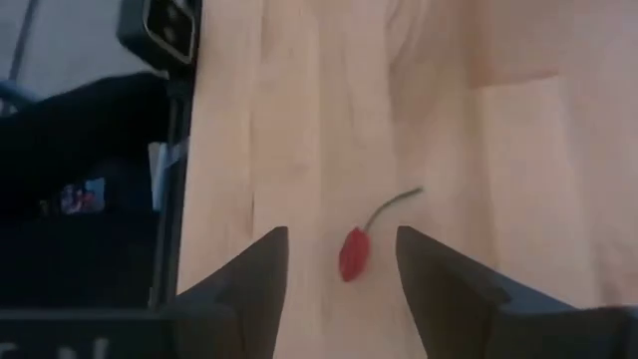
Find the depth of the spot at pixel (x=289, y=167). Answer: 0.220 meters
whats closer to the camera the spot at pixel (x=521, y=202) or the spot at pixel (x=402, y=74) Answer: the spot at pixel (x=521, y=202)
In this picture, how far from the camera is the spot at pixel (x=472, y=128)? Answer: 0.189 meters
Given 0.3 meters, is the spot at pixel (x=478, y=102) nearer the camera than that? Yes or no? Answer: yes
